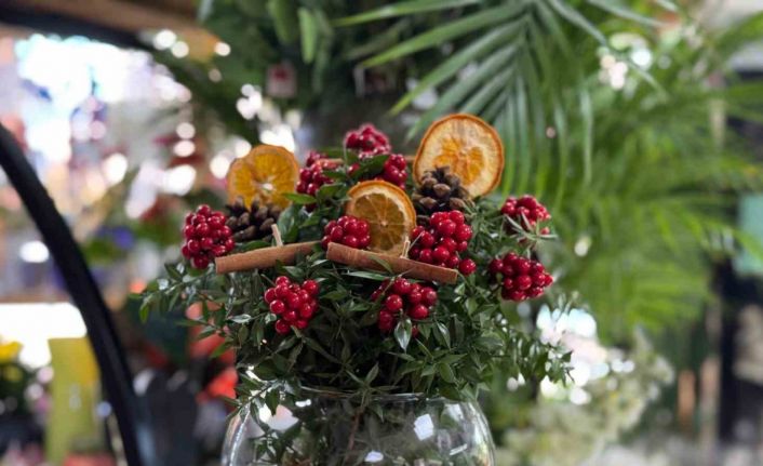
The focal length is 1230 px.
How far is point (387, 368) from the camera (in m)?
0.753
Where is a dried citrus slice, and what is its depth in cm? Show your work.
Pixel: (463, 152)
Edge pixels: (423, 138), (503, 167)
Apparent size = √((503 - 423)² + (167 - 138)²) = 85 px
True size ≈ 5.5 cm
Distance from the camera = focal length · true size / apparent size = 1230 · 5.5 / 85 = 79.6 cm
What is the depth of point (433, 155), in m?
0.794
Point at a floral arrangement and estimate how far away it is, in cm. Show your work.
Pixel: (369, 270)
Edge pixels: (142, 296), (540, 264)
Apparent size = √((540 - 142)² + (296 - 264)²) = 399 px
True size ≈ 24.3 cm
Distance from the camera = focal length · true size / apparent size = 1230 · 24.3 / 399 = 74.9 cm
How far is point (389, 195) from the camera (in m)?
0.737
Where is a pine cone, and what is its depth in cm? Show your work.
Pixel: (440, 192)
Edge pixels: (411, 197), (465, 189)
Apparent size = √((465 - 411)² + (197 - 189)²) = 55 px
True size ≈ 3.4 cm
Distance from the camera = focal length · true size / apparent size = 1230 · 3.4 / 55 = 76.0 cm
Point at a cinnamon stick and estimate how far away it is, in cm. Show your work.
Pixel: (392, 262)
Edge pixels: (326, 251), (457, 278)
Apparent size = √((457 - 326)² + (278 - 251)²) = 134 px
True size ≈ 7.8 cm
Distance from the camera = focal length · true size / apparent size = 1230 · 7.8 / 134 = 71.6 cm
